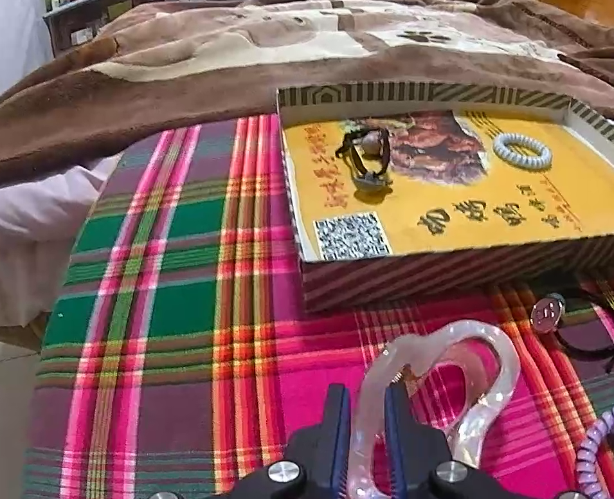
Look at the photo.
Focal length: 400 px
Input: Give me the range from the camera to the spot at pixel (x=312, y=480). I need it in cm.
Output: 7.6 centimeters.
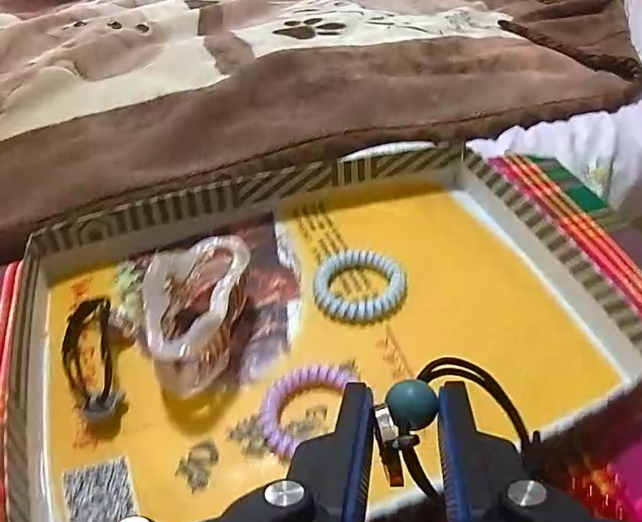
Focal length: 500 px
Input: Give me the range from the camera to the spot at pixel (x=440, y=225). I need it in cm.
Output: 34.5 centimeters.
